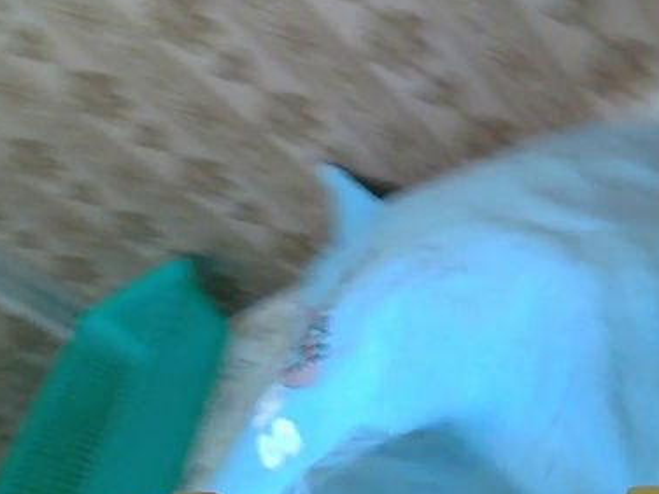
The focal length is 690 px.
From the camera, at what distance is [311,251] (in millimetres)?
833

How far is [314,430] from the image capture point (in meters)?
0.438

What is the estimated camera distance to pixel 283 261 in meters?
0.858

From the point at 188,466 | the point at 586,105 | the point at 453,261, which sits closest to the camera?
the point at 453,261

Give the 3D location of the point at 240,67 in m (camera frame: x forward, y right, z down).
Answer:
(0.657, -0.081, -0.167)

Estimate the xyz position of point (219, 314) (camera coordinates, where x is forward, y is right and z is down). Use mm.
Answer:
(870, -133, 84)

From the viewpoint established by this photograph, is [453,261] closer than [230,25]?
Yes

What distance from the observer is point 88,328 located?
97.5 centimetres

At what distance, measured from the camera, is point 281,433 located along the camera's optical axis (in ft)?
1.504

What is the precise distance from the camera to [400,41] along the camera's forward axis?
60.0 centimetres

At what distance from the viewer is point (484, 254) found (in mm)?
340

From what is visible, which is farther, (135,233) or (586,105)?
(135,233)

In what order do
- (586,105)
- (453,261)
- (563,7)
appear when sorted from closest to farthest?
1. (453,261)
2. (563,7)
3. (586,105)

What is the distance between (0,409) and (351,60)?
0.636 metres

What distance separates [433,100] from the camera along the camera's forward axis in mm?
638

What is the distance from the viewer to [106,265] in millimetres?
932

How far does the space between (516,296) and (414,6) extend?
14.04 inches

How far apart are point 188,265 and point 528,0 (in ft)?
1.584

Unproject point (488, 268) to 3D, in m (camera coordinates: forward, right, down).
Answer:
(0.329, 0.078, 0.011)

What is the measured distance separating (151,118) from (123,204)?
14.8cm

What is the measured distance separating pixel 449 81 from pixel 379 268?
0.873 feet

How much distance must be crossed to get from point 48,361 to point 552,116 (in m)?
0.738

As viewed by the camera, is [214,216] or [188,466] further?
[214,216]
